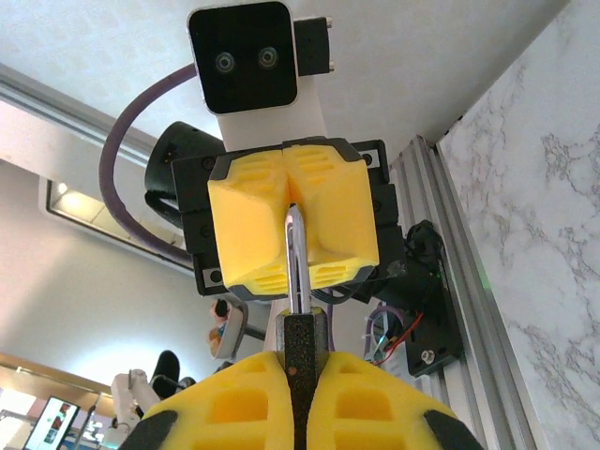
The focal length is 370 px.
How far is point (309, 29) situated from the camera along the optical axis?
0.15 meters

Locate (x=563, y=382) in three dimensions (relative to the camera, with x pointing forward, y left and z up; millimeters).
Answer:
(261, -188, -110)

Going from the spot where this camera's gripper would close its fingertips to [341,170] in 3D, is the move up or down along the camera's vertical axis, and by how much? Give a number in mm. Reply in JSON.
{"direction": "up", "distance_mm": 53}

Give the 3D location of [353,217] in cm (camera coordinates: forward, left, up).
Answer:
(10.5, -1.5, 0.3)

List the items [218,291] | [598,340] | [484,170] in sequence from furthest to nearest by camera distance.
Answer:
[484,170], [598,340], [218,291]

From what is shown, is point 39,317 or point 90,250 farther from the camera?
point 90,250

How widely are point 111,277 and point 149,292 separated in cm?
33.3

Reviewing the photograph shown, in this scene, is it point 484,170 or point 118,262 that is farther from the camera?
point 118,262

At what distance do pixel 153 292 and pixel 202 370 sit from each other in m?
0.77

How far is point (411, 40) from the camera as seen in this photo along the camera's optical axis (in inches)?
21.27

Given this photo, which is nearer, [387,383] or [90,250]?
[387,383]

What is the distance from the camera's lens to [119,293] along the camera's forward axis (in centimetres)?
300.0

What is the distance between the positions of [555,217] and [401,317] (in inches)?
7.50

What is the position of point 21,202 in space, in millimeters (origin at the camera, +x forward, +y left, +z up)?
(3043, 2321, 210)

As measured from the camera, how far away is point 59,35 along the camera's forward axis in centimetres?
59.1

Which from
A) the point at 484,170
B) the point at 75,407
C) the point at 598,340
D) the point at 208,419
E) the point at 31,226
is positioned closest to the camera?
the point at 208,419

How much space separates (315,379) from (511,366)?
30.0 centimetres

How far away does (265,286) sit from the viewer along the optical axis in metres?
0.12

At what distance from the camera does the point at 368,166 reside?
0.587 ft

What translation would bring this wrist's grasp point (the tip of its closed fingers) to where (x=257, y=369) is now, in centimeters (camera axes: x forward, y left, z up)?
(-1.4, 1.0, 0.6)

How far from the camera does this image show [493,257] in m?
0.37

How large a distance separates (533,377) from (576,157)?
0.20m

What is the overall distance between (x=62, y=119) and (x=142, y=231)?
2.125 feet

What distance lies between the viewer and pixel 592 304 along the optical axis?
26.5cm

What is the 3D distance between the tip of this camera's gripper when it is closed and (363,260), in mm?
34

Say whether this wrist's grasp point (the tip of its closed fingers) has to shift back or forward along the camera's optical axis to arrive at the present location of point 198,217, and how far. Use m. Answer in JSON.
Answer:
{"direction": "forward", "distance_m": 0.076}

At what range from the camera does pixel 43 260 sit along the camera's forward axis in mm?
2926
